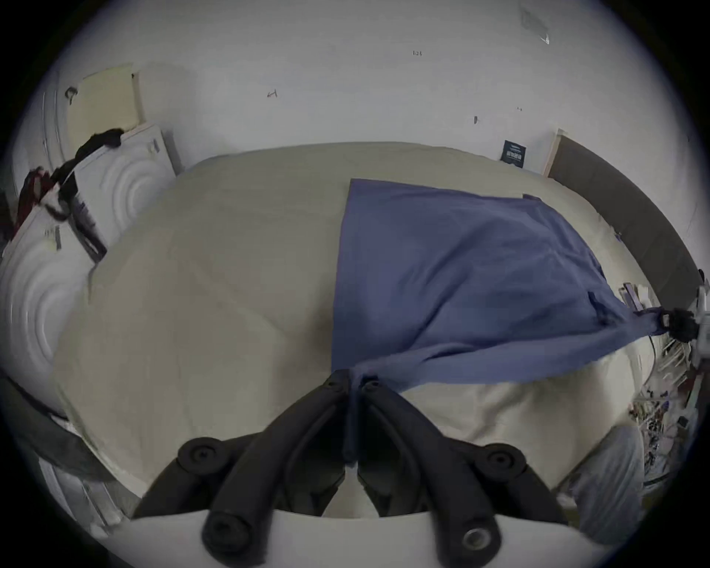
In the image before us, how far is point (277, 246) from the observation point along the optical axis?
29.5cm

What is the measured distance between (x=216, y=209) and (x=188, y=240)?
10.7 cm

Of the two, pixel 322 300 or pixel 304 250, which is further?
pixel 304 250

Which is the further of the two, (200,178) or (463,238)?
(200,178)

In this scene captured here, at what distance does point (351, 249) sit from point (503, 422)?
0.279 meters

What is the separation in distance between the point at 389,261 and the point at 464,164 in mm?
655

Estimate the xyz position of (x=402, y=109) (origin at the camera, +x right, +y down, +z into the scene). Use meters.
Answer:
(0.216, -0.804, 0.726)

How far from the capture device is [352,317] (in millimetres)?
216

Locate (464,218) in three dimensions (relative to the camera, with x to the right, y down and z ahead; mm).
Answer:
(182, -111, 309)

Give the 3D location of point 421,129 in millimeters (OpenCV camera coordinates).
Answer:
(316, -744, 796)

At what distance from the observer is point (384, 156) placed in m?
0.602

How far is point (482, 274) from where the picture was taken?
0.230m

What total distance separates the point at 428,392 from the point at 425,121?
3.575 ft

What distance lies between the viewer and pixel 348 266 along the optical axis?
26.3 centimetres

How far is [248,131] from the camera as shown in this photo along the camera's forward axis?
755 millimetres

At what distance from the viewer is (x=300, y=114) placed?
733 mm

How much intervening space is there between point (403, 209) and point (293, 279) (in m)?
0.218

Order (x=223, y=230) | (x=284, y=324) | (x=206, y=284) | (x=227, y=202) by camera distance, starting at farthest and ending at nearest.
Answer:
(x=227, y=202) > (x=223, y=230) > (x=206, y=284) > (x=284, y=324)

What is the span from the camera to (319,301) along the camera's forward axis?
0.235 m

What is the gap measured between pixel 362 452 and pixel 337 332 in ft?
0.443

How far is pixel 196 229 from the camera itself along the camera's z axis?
1.103ft

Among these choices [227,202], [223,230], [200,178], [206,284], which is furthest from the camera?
[200,178]

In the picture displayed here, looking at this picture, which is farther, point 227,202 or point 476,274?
point 227,202
